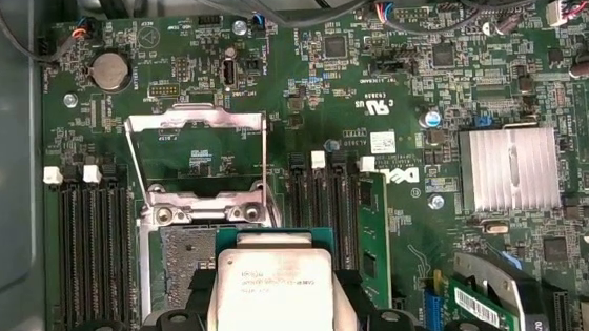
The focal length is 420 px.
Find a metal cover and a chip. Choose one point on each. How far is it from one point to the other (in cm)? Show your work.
Metal cover: at (510, 168), depth: about 21.2 cm
Chip: at (334, 44), depth: about 22.7 cm
Offset in the image plane: about 11.0 cm
Depth offset = 22.7 - 21.2 = 1.5 cm
Straight-line distance = sqrt(offset in the image plane^2 + depth offset^2) = sqrt(11.0^2 + 1.5^2) = 11.1 cm
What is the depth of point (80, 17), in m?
0.248
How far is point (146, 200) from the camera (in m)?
0.208
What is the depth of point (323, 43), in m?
0.228
